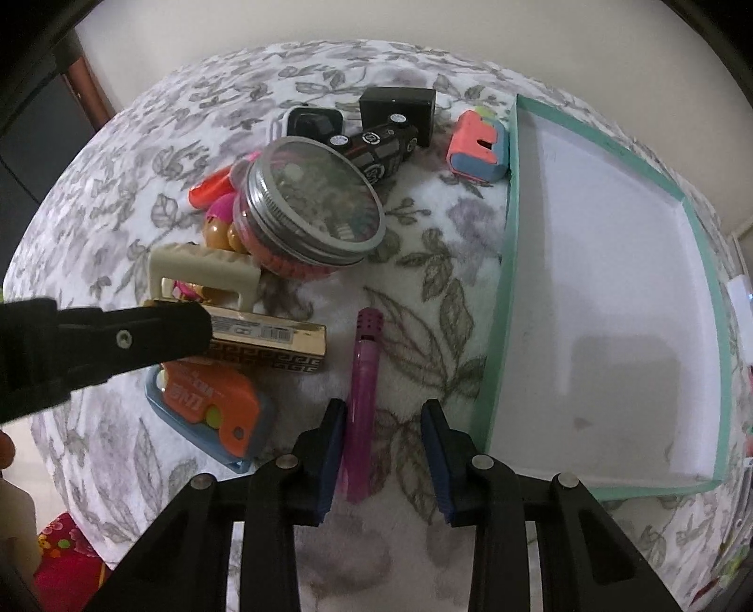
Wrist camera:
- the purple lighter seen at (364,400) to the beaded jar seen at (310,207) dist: 8.4 centimetres
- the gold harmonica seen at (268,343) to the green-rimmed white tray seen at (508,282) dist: 10.9 centimetres
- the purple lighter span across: 1.2 centimetres
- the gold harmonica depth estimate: 11.1 centimetres
